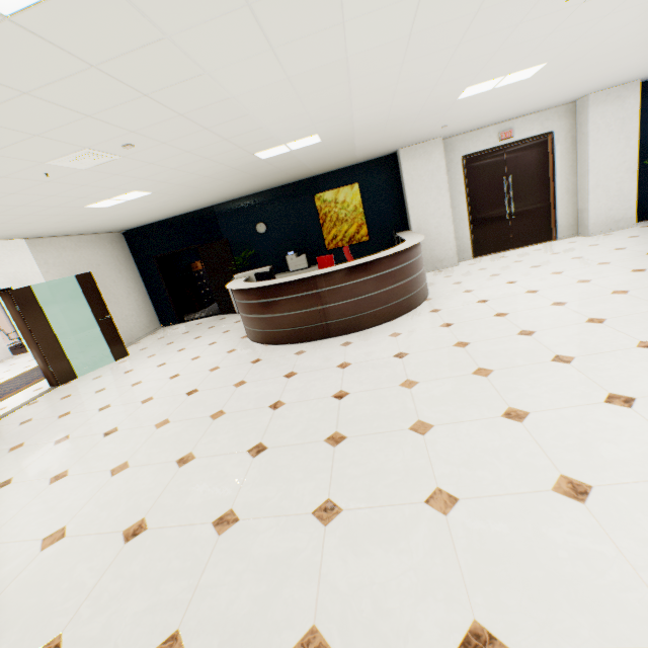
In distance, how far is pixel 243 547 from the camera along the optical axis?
2.08m

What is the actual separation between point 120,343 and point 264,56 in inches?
286

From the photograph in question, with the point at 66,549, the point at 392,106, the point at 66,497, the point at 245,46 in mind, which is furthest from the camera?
the point at 392,106

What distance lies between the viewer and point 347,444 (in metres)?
2.77

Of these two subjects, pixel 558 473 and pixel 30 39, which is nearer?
pixel 30 39

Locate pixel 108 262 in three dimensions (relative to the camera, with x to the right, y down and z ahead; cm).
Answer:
(-576, -164, 867)

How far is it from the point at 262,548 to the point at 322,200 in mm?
7944

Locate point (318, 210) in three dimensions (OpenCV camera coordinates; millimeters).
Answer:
(-147, -3013, 8570)

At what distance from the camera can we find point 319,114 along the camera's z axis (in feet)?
12.5

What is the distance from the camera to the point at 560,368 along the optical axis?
307 cm

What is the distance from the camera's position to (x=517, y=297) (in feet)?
16.7

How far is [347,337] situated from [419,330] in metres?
1.14

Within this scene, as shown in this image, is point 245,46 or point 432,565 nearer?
point 432,565

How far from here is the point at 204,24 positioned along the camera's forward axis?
1.82 m

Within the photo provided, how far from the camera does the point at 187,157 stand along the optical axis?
411 centimetres

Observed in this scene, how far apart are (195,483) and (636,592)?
2823mm

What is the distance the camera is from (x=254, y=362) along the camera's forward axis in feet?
17.1

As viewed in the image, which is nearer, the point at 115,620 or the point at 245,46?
the point at 115,620

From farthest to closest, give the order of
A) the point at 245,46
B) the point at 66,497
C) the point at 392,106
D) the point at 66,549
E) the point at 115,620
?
the point at 392,106
the point at 66,497
the point at 66,549
the point at 245,46
the point at 115,620

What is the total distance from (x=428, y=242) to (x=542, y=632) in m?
7.80

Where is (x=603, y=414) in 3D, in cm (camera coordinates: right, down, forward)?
(207, 67, 239)

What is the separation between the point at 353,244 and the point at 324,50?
21.1 ft

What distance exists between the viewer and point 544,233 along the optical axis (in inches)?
326
